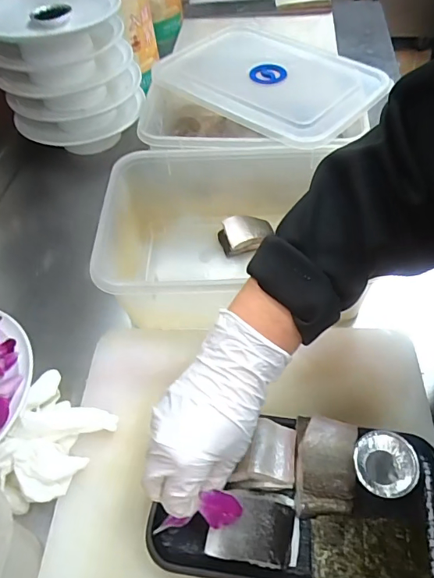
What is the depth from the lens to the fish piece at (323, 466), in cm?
38.1
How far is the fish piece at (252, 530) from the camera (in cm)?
35.5
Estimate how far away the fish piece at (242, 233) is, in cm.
59.4
